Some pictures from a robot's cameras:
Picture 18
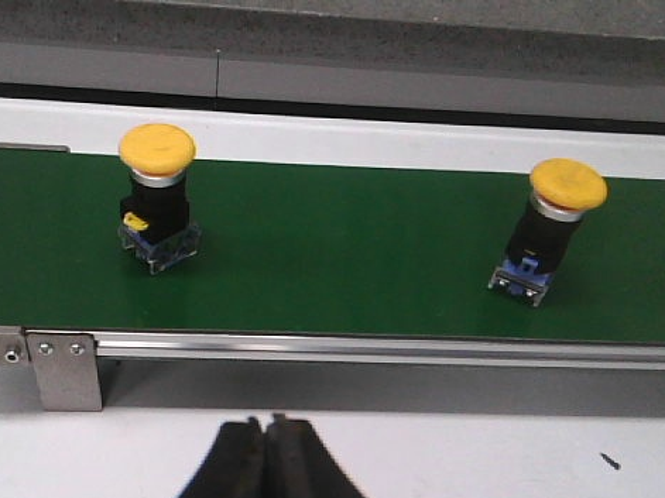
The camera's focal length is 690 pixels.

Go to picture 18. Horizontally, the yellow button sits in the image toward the left.
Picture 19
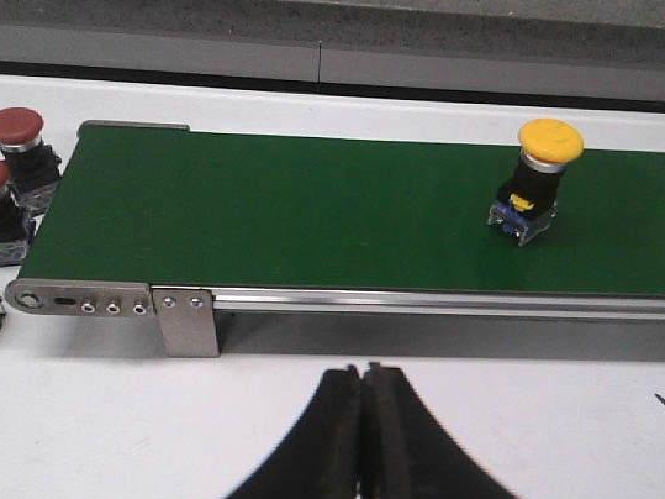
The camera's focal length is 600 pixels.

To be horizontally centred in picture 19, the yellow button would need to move left.
